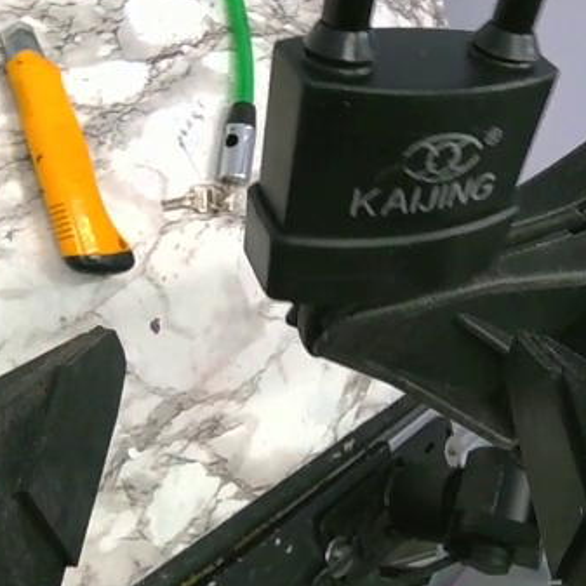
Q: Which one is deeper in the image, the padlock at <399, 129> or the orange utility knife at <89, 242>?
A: The orange utility knife is deeper.
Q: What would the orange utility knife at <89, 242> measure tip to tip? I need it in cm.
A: I'd put the orange utility knife at <89, 242> at 14.0 centimeters.
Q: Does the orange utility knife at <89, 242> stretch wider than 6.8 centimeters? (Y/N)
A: N
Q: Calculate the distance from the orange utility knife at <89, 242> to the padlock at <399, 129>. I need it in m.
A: My estimate is 0.291 meters.
